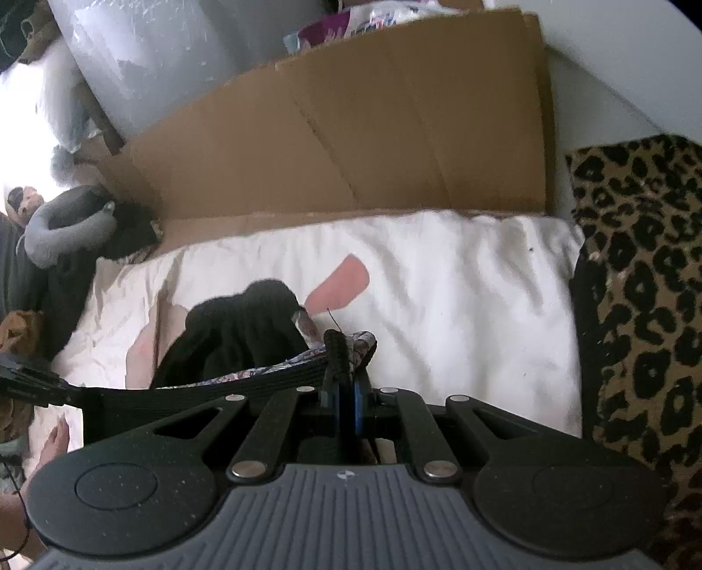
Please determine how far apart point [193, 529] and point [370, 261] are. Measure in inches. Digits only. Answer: 11.9
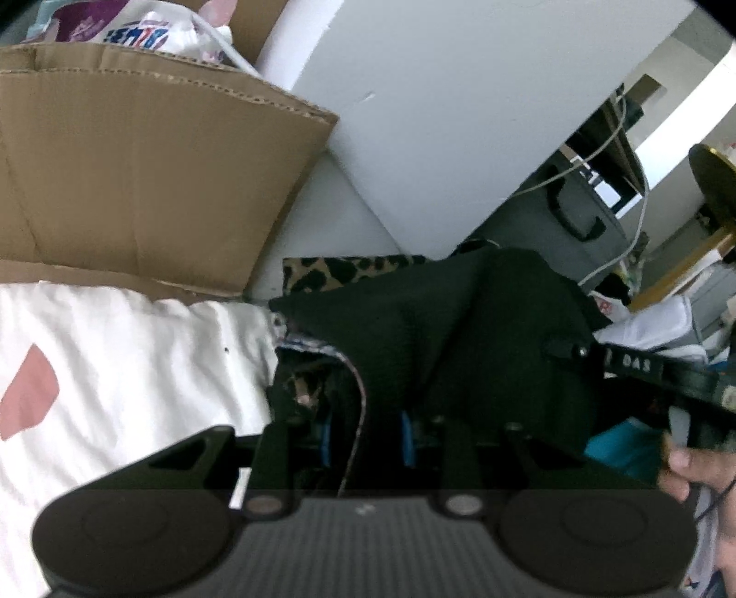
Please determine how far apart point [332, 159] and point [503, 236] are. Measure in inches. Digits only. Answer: 17.3
